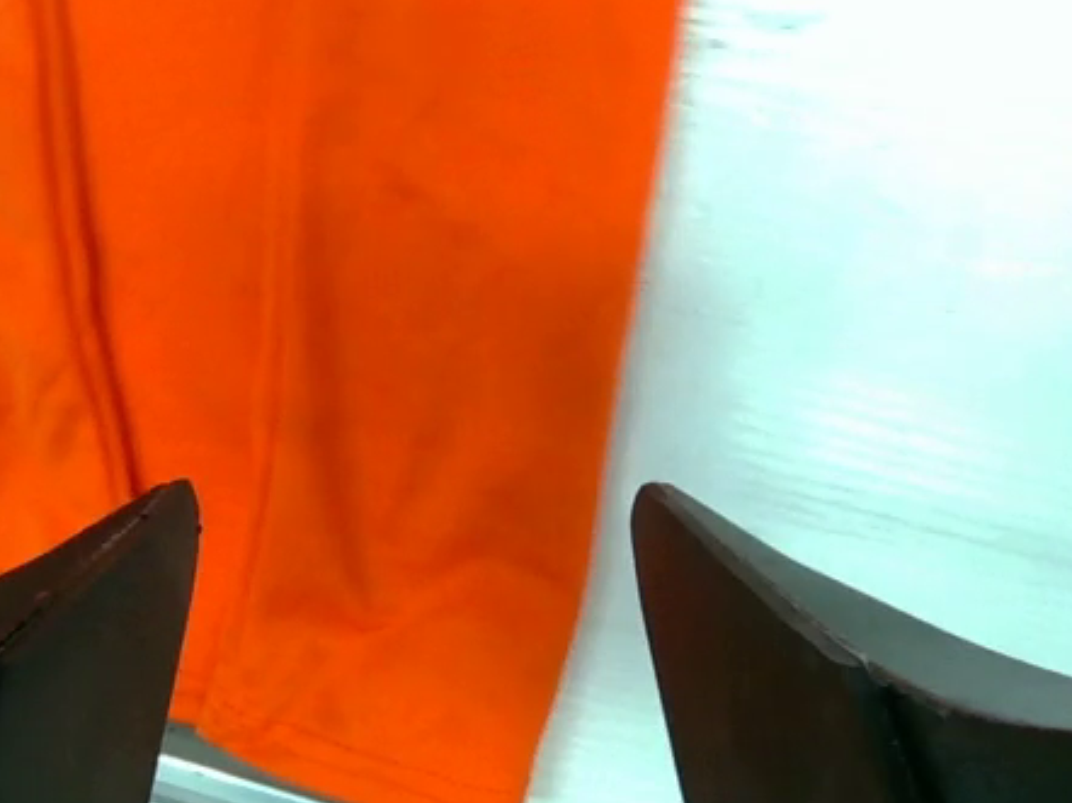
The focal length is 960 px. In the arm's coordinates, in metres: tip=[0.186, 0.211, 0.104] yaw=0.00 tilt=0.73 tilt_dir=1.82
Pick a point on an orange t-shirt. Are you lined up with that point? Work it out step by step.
Orange t-shirt: at (200, 141)
Spot straight below the gripper: (499, 403)
Error right in the image ≈ -0.077 m
Error up in the image ≈ 0.065 m
Image right, in the arm's axes = (cos(yaw), sin(yaw)) = (cos(0.00), sin(0.00)) = (1.000, 0.000)
Image up, in the arm's axes = (-sin(yaw), cos(yaw)) = (0.000, 1.000)
Move = error right · image right + error up · image up = -0.077 · (1.000, 0.000) + 0.065 · (0.000, 1.000) = (-0.077, 0.065) m
New position = tip + move = (0.186, 0.211) + (-0.077, 0.065) = (0.109, 0.276) m
Length of the move = √((-0.077)² + 0.065²) = 0.101 m
Lined up (within 0.02 m)? 0.101 ≥ 0.02, so no
